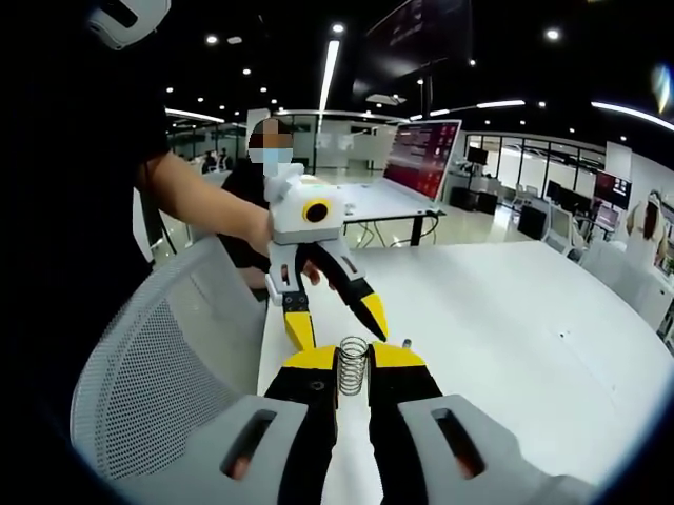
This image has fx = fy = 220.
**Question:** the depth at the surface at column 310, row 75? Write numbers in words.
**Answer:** One hundred forty-five inches

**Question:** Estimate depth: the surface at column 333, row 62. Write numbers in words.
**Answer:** One hundred nine inches

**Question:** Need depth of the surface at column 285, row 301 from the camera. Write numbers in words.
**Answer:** Eight inches

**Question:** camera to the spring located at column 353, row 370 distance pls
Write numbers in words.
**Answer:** Four inches

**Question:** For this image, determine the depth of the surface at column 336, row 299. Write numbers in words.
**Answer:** Seventeen inches

